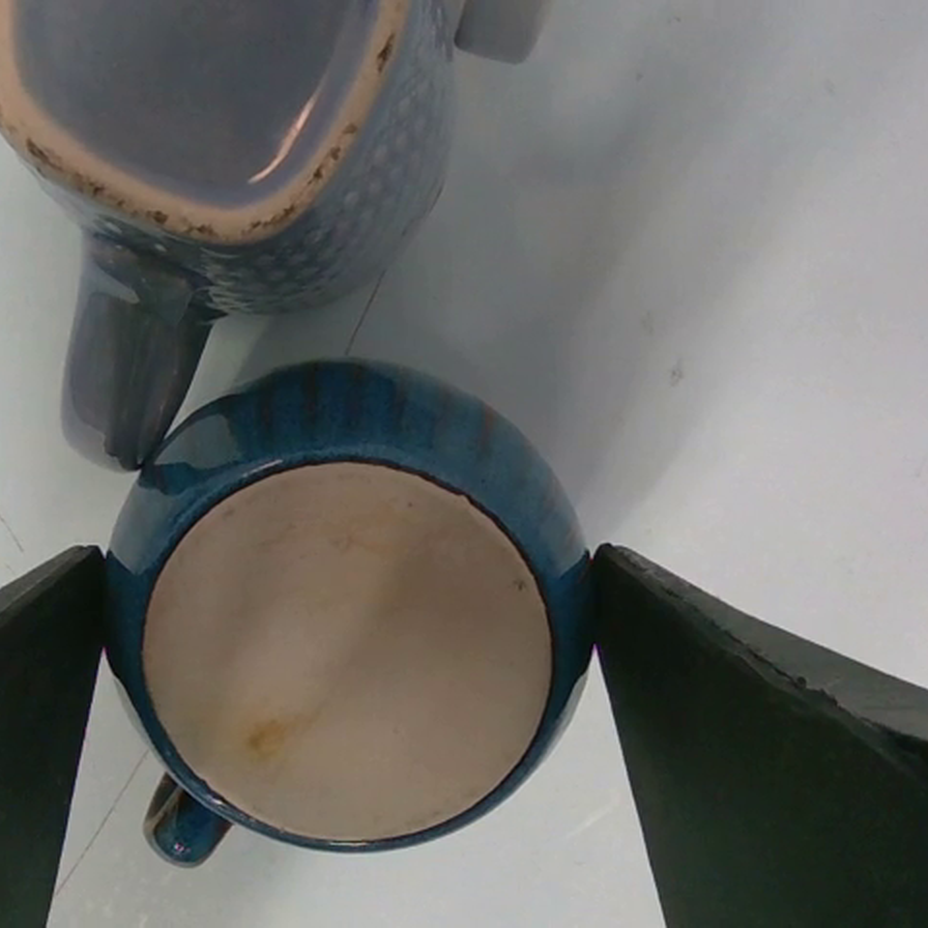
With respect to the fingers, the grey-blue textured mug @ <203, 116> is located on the left.
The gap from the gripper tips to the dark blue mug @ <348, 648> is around twenty-seven millimetres.
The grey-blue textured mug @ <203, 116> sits eighty-five millimetres from the camera.
